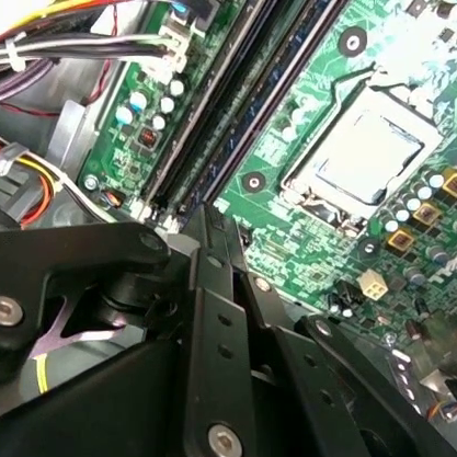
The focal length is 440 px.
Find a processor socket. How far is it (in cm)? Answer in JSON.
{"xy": [374, 143], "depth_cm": 20.1}
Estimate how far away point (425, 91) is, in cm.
19.0
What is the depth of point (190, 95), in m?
0.195
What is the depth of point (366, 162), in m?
0.206
